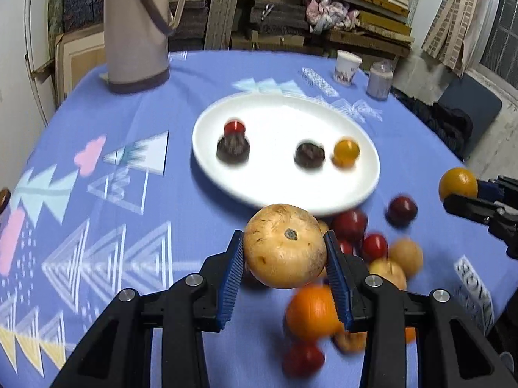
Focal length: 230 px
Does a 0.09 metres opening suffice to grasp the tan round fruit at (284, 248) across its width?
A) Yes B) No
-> A
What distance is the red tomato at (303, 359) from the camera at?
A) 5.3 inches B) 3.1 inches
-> A
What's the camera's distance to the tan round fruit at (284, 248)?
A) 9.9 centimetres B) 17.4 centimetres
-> A
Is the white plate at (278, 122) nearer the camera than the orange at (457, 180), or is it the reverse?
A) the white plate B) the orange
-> B
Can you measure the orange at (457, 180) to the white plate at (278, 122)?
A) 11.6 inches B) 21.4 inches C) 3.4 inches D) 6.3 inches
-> A
